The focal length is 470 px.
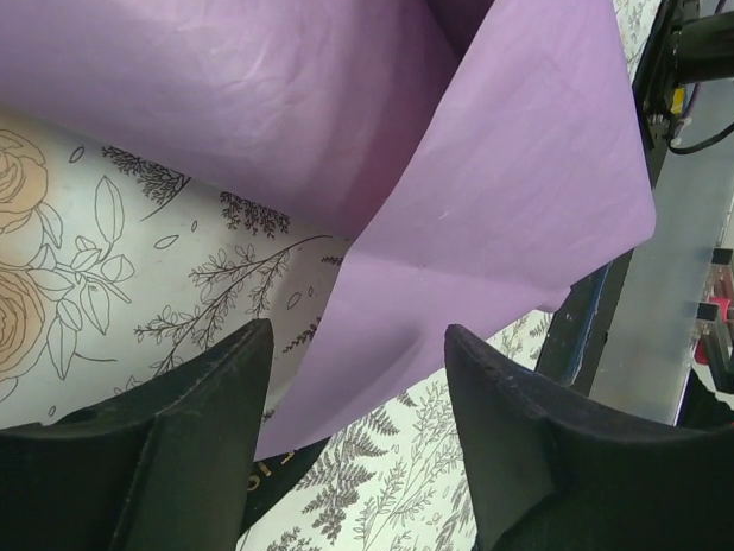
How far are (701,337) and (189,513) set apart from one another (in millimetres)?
961

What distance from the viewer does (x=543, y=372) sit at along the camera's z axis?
382 millimetres

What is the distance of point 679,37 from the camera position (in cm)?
46.7

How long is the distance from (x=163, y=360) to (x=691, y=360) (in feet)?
2.923

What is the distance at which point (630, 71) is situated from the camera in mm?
429

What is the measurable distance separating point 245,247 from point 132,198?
4.4 centimetres

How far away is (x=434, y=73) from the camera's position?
0.178 metres

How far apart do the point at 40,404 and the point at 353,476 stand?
0.150m

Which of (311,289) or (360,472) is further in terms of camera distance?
(360,472)

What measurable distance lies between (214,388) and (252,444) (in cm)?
3.9

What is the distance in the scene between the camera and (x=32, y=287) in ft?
0.436

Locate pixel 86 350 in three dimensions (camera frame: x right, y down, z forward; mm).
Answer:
(-89, 24, 145)

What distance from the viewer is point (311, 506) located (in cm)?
22.0

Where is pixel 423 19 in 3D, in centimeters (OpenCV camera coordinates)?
(2.1, -9.6, 17.4)

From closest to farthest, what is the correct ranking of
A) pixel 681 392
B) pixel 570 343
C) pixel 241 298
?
pixel 241 298 → pixel 570 343 → pixel 681 392

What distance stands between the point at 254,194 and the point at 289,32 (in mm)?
48

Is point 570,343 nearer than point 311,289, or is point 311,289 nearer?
point 311,289

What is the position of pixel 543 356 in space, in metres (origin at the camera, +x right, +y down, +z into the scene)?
(0.143, 0.066, 0.379)

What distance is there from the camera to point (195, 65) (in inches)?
4.24

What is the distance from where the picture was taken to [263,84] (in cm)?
12.0

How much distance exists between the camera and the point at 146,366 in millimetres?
159

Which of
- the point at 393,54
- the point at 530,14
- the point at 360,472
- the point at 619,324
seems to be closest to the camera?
the point at 530,14

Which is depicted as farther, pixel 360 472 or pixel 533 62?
pixel 360 472
